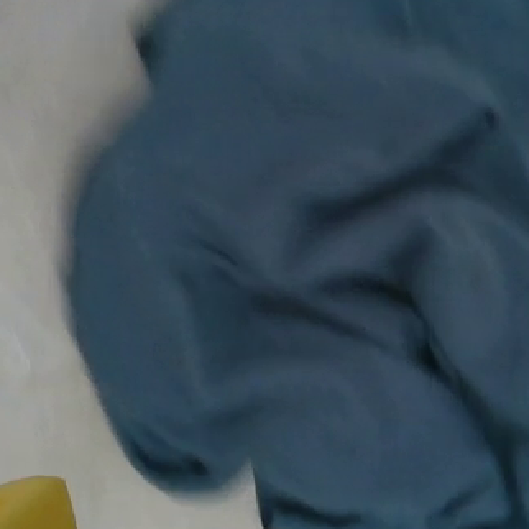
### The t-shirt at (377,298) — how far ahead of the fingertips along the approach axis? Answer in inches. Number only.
7.9

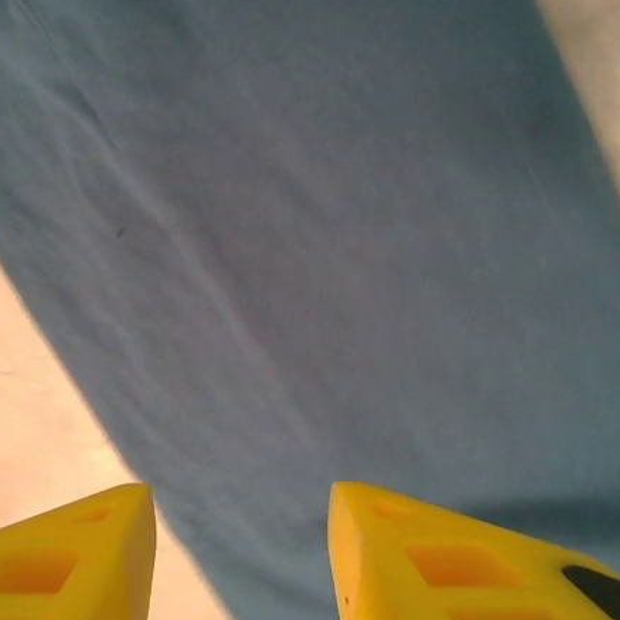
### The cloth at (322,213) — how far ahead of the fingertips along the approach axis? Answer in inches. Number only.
3.5

